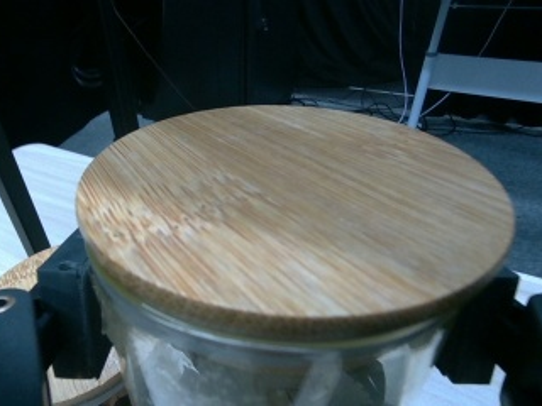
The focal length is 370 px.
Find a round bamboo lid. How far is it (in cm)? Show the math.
Pixel: (288, 222)
Edge pixels: (80, 224), (512, 224)
Size in pixels = 512 - 80 = 432 px
Real size ≈ 8.1 cm
Depth = focal length · real size / size in pixels = 370 · 8.1 / 432 = 6.9 cm
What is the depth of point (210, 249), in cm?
6.3
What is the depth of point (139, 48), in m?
1.416
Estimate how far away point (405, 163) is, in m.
0.087
